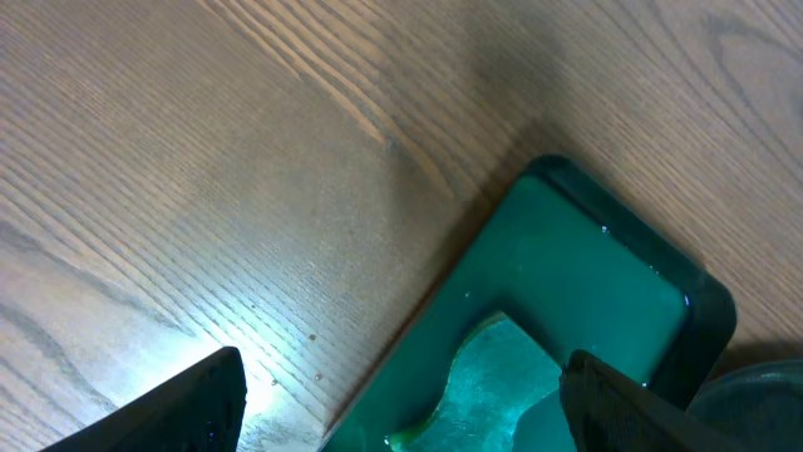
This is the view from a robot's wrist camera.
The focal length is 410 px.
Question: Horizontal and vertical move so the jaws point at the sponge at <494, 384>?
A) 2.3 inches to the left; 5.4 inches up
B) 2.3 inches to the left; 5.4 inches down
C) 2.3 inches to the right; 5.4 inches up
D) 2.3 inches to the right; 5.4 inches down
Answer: D

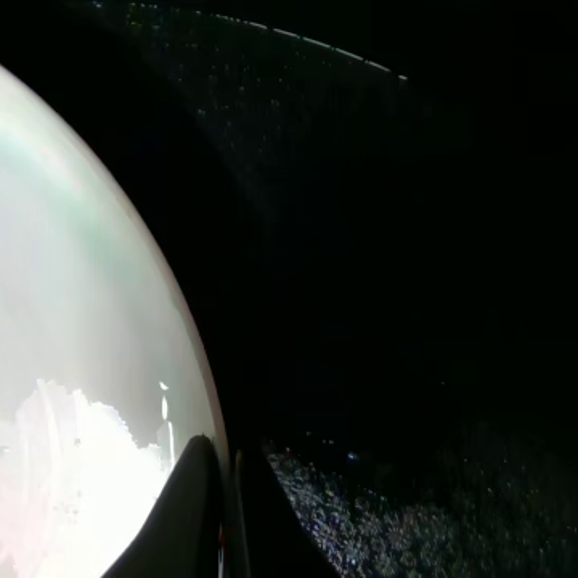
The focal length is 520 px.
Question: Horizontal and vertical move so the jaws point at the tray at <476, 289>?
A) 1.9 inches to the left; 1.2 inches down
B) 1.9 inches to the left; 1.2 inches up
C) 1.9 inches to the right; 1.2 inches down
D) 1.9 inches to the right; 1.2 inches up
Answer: D

